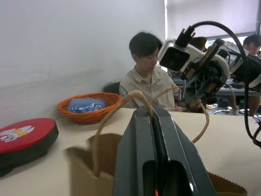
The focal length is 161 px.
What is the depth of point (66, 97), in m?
0.83
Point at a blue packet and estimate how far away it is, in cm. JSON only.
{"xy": [85, 105], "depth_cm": 71.6}
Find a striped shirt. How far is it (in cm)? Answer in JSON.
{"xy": [133, 87], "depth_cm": 99.1}
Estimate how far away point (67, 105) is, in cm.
78.7
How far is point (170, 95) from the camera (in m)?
1.07
